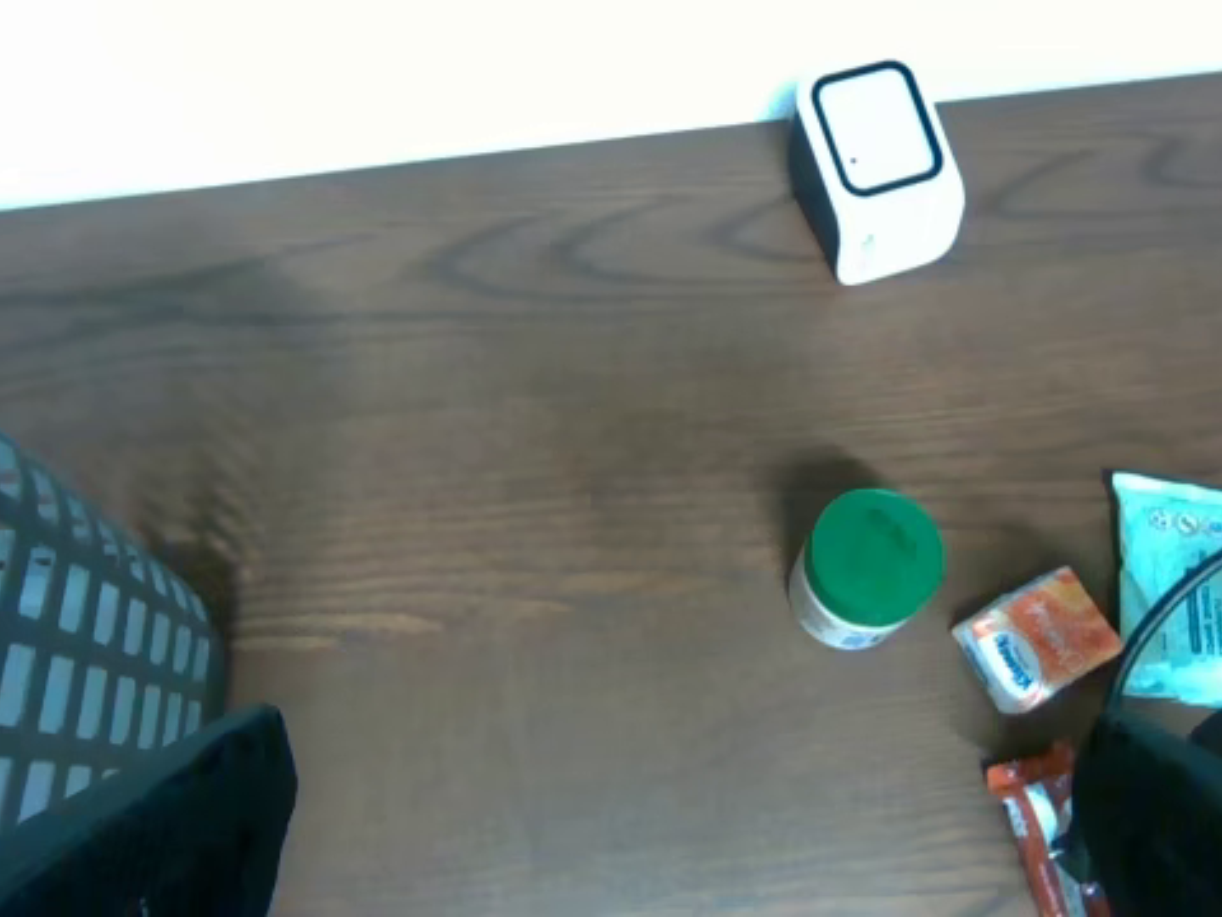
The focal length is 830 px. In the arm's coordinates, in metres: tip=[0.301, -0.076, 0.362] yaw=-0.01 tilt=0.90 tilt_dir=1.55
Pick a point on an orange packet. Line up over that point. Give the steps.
Orange packet: pixel (1037, 638)
Spot straight below the gripper: (657, 829)
Error right in the image ≈ 0.202 m
Error up in the image ≈ 0.095 m
Image right, in the arm's axes = (cos(yaw), sin(yaw)) = (cos(-0.01), sin(-0.01)) = (1.000, -0.010)
Image up, in the arm's axes = (-sin(yaw), cos(yaw)) = (0.010, 1.000)
Move = error right × image right + error up × image up = 0.202 × (1.000, -0.010) + 0.095 × (0.010, 1.000) = (0.203, 0.093) m
Target = tip + move = (0.301, -0.076) + (0.203, 0.093) = (0.504, 0.017) m
Length of the move = √(0.203² + 0.093²) = 0.223 m
Lined up to begin with (within 0.02 m)? 0.223 ≥ 0.02, so no
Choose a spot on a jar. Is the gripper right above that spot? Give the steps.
Jar: pixel (866, 574)
Spot straight below the gripper: (657, 829)
Error right in the image ≈ 0.100 m
Error up in the image ≈ 0.114 m
Image right, in the arm's axes = (cos(yaw), sin(yaw)) = (cos(-0.01), sin(-0.01)) = (1.000, -0.010)
Image up, in the arm's axes = (-sin(yaw), cos(yaw)) = (0.010, 1.000)
Move = error right × image right + error up × image up = 0.100 × (1.000, -0.010) + 0.114 × (0.010, 1.000) = (0.101, 0.113) m
Target = tip + move = (0.301, -0.076) + (0.101, 0.113) = (0.402, 0.037) m
Length of the move = √(0.101² + 0.113²) = 0.152 m
Lined up (within 0.02 m)? 0.152 ≥ 0.02, so no
